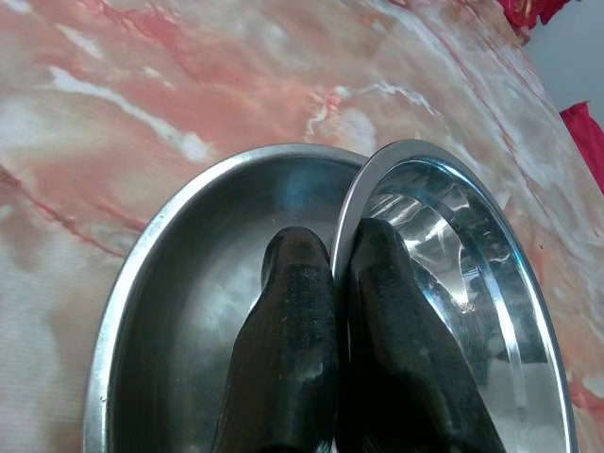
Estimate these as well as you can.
The wider bowl at pixel (180, 283) appears at a camera distance of 0.128 m.
Comparing how far pixel (581, 188) and pixel (289, 273) are from the camera, the farther is pixel (581, 188).
From the look of it, pixel (498, 245) is 0.177 m from the camera.
Between the wider bowl at pixel (180, 283) and pixel (528, 398), the distance is 0.160 m.
